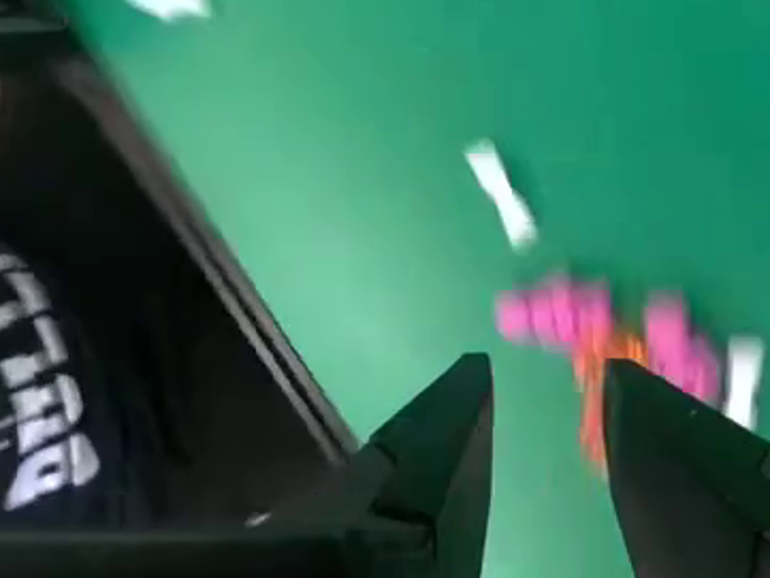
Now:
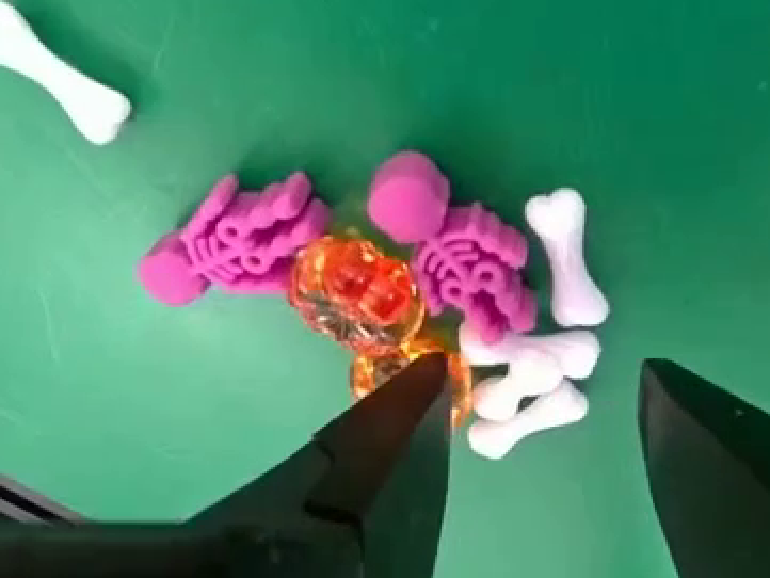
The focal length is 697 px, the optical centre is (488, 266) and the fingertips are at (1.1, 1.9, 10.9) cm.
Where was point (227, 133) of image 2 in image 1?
[576, 252]
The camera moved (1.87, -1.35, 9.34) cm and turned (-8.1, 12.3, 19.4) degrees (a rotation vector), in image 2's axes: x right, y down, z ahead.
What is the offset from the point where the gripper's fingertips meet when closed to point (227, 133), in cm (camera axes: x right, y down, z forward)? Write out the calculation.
Same point in image 1: (576, 252)
Lens distortion: small
Without the rotation = (576, 252) rotated by (8.1, -12.3, -19.4) degrees = (402, 151)
Parallax in x = 402 − 227 = 175 px
Pixels from centre = 402 − 488 = -86 px
Depth = (focal length × move right − pixels from centre × move ahead) / parallax = (697 × 1.87 − (-86) × 9.34) / 175 = (1303.39 − (-803.24)) / 175 = 2106.63 / 175 = 12.0 cm
Right of the camera = (x − centre x) × depth / focal length = (227 − 488) × 12.0 / 697 = -4.5 cm
Down from the camera = (y − centre y) × depth / focal length = (133 − 266) × 12.0 / 697 = -2.3 cm
Offset = (right, down, depth) − fingertips = (-4.5, -2.3, 12.0) − (1.1, 1.9, 10.9) = (-5.6, -4.2, 1.1) cm
Between the fingers? no
